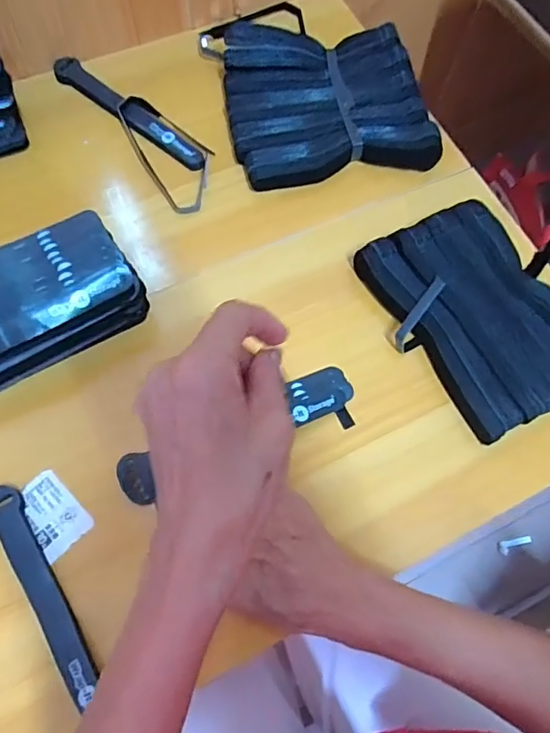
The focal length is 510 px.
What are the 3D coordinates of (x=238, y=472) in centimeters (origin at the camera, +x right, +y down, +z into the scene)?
(-1.5, 4.3, 20.9)

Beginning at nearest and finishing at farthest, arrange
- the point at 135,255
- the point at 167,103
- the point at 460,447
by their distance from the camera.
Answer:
the point at 460,447, the point at 135,255, the point at 167,103

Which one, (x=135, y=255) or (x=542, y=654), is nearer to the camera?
(x=542, y=654)

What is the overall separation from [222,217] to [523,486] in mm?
367

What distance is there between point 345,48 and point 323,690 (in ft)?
2.08

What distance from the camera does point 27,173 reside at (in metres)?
0.51

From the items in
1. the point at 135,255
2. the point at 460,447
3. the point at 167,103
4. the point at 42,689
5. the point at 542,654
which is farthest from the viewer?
the point at 167,103

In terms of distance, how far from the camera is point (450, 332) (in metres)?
0.44

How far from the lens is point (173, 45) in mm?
572

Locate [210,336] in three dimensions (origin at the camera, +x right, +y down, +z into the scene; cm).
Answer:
(-2.8, -1.3, 22.4)

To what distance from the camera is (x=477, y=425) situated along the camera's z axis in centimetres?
42.2

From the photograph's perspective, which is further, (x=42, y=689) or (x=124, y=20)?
(x=124, y=20)

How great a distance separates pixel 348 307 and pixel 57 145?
33.5 cm

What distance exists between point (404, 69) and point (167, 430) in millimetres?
503

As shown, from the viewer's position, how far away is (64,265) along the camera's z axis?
0.39 metres

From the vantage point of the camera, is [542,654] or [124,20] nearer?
[542,654]

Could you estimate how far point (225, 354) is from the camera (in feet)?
0.73

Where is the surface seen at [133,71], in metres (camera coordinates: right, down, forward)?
(-0.153, -0.319, 0.556)

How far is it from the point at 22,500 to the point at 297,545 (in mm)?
209

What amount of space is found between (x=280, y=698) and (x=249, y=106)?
570 mm

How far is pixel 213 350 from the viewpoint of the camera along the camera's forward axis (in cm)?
22.1

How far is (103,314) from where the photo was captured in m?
0.41

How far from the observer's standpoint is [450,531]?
40.6cm
